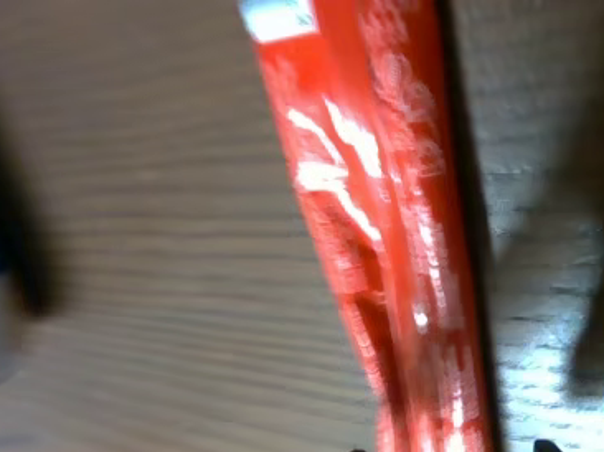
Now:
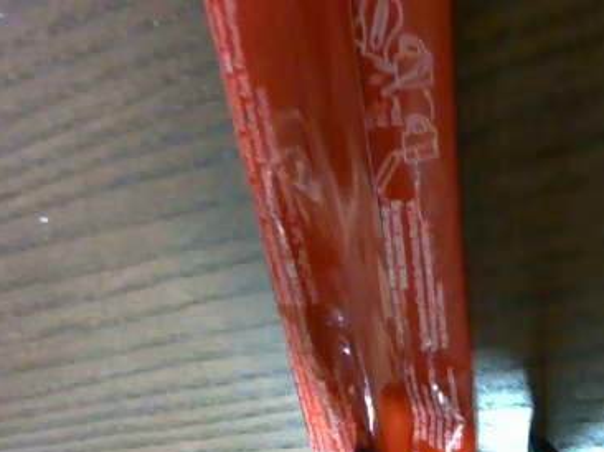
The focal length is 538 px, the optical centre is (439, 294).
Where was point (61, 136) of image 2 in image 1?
[174, 117]
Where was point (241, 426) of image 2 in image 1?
[271, 354]
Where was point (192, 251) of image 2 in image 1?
[254, 220]
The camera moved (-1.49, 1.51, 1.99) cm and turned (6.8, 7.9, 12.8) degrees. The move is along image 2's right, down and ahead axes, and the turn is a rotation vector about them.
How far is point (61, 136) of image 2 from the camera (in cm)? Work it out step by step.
Same point in image 1: (174, 117)
Lens distortion: small
With the camera's turn undone = (174, 117) rotated by (-6.8, -7.9, -12.8) degrees = (55, 247)
Disparity in y = 247 - 136 = 111 px
Pixels from centre = 247 - 294 = -47 px
Depth = (focal length * move down - pixels from centre * move ahead) / disparity = (538 * 1.51 - (-47) * 1.99) / 111 = (812.38 - (-93.53)) / 111 = 905.91 / 111 = 8.2 cm
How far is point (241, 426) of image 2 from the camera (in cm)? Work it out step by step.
Same point in image 1: (271, 354)
Lens distortion: small
With the camera's turn undone = (271, 354) rotated by (-6.8, -7.9, -12.8) degrees = (207, 472)
Disparity in y = 472 - 426 = 46 px
Pixels from centre = 472 - 294 = 178 px
Depth = (focal length * move down - pixels from centre * move ahead) / disparity = (538 * 1.51 - 178 * 1.99) / 46 = (812.38 - 354.22) / 46 = 458.16 / 46 = 10.0 cm
